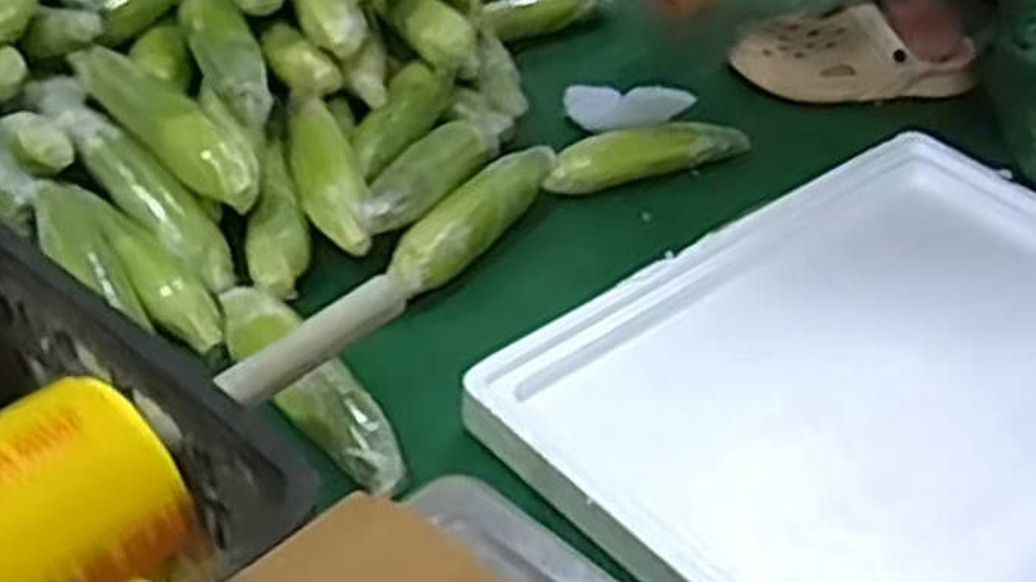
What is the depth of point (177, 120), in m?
1.018
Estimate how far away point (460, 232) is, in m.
1.060
